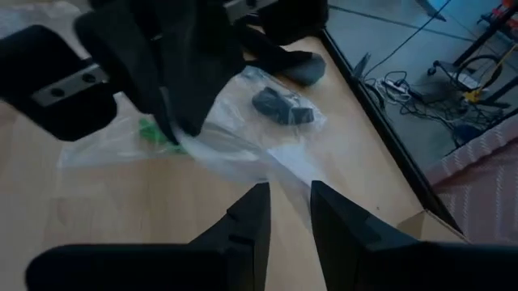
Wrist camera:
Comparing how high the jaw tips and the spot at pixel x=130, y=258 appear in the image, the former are higher.
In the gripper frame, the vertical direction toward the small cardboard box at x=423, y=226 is down.
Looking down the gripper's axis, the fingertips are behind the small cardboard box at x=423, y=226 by 6.4 inches.
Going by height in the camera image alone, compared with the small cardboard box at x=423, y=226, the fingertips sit higher.
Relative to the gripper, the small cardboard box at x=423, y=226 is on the right.
